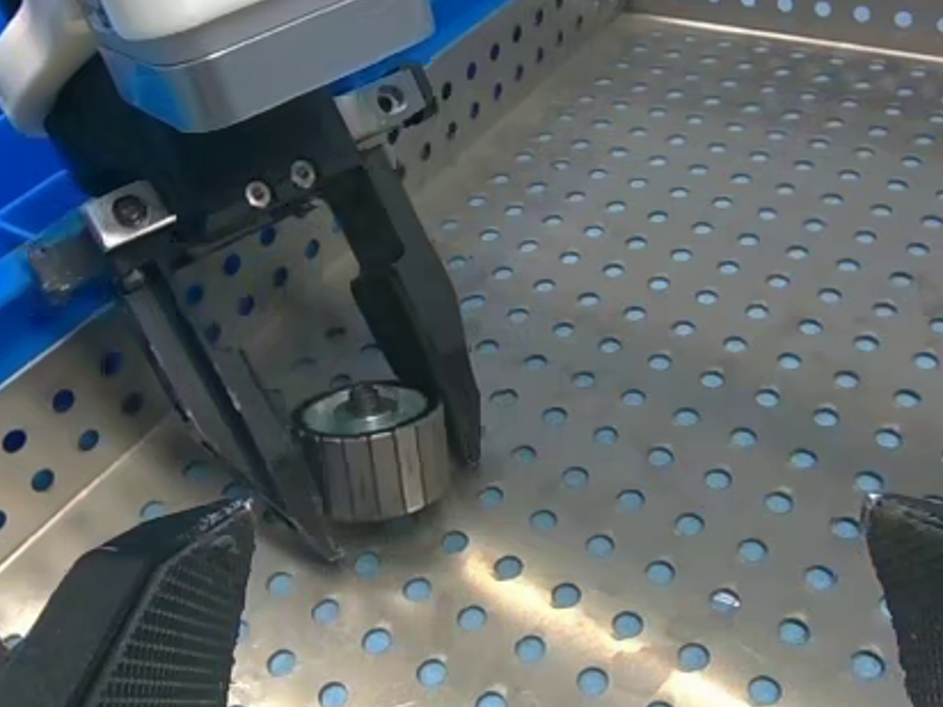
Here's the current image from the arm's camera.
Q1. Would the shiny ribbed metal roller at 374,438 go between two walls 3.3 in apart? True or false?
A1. True.

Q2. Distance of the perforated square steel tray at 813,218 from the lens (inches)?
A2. 12.5 in.

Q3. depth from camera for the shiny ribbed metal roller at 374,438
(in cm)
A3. 21.7 cm.

